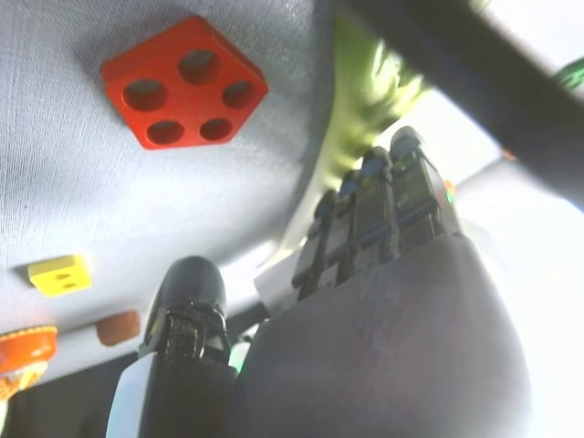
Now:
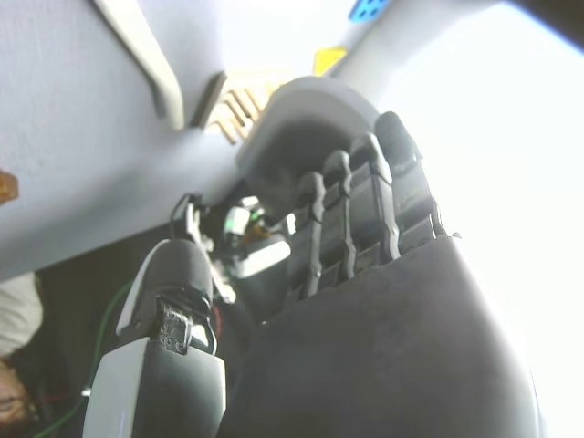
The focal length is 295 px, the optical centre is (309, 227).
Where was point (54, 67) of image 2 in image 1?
[229, 257]
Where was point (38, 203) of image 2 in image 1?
hidden
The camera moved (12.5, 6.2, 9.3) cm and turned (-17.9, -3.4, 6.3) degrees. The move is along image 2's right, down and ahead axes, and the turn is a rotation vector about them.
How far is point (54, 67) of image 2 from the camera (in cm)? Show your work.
Same point in image 1: (229, 257)
Lens distortion: small
Corrected for the turn = (229, 257) rotated by (17.9, 3.4, -6.3) degrees = (245, 172)
Parallax in x = 245 − 54 = 191 px
Pixels from centre = 245 − 309 = -64 px
Depth = (focal length × move right − pixels from centre × move ahead) ÷ parallax = (295 × 12.5 − (-64) × 9.3) ÷ 191 = (3687.5 − (-595.2)) ÷ 191 = 4282.7 ÷ 191 = 22.4 cm
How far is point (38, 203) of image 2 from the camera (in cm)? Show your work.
Same point in image 1: hidden, so can't triangulate
Estimated depth ≈ 37.8 cm
